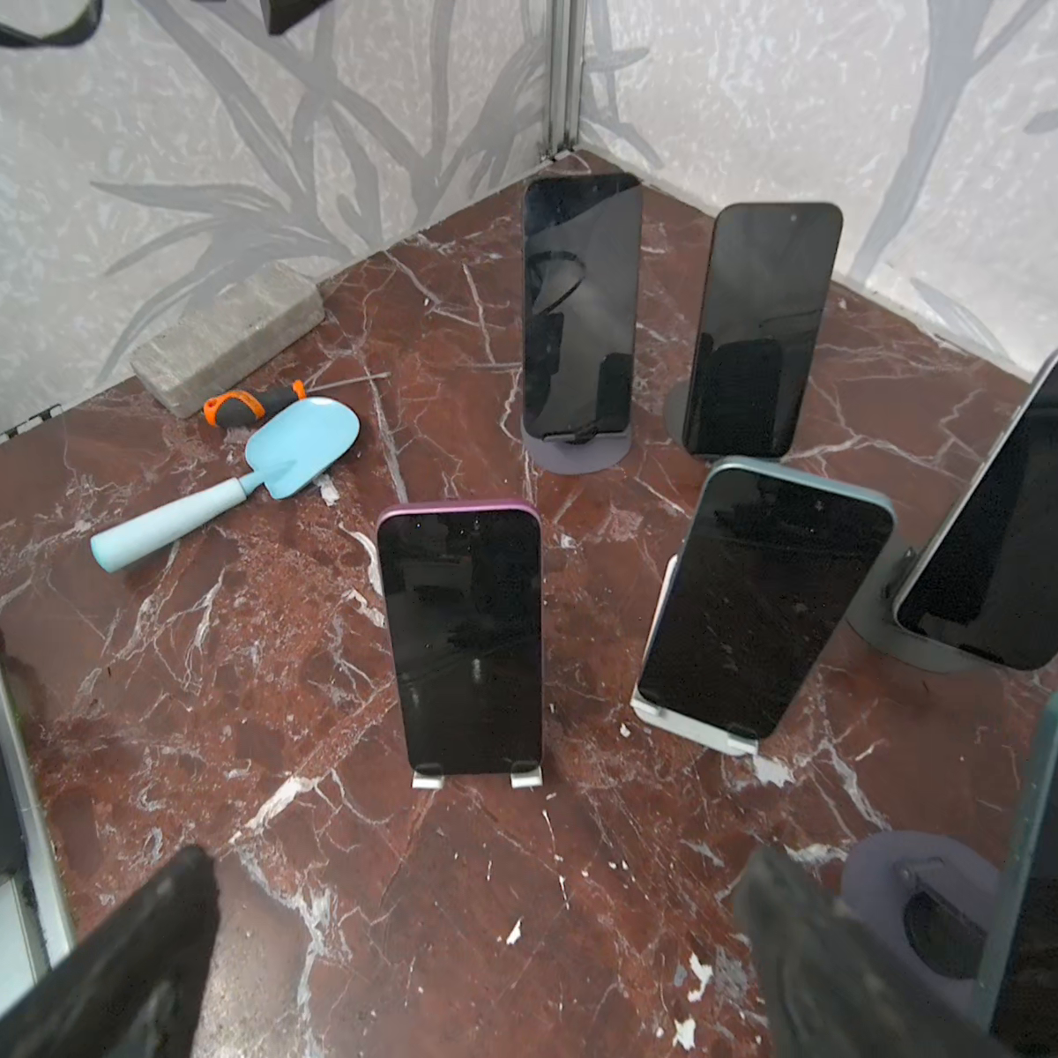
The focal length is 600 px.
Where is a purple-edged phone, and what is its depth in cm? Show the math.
Position in the image: (461, 553)
Opposite edges: (391, 641), (540, 634)
Size in pixels = √((540 - 391)² + (641 - 634)²) = 149 px
Physical size ≈ 6.9 cm
Distance from the camera = focal length · physical size / size in pixels = 600 · 6.9 / 149 = 27.8 cm
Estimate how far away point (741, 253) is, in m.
0.361
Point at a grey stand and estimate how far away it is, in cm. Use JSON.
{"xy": [920, 887], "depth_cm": 28.2}
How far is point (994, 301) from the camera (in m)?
0.484
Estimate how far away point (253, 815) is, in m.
0.331
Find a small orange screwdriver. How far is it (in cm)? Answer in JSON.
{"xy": [232, 409], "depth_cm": 47.7}
